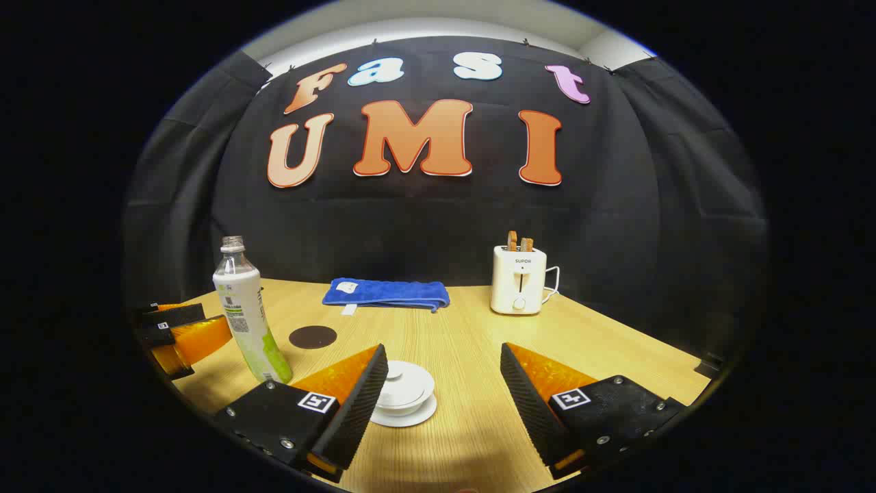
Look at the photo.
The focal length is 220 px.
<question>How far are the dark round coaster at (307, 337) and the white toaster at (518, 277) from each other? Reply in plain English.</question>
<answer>Approximately 19.2 inches.</answer>
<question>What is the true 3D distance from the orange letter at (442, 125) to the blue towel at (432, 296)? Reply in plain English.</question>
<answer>About 24.8 inches.</answer>
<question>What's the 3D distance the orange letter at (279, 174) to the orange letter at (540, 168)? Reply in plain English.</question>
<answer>roughly 37.7 inches</answer>
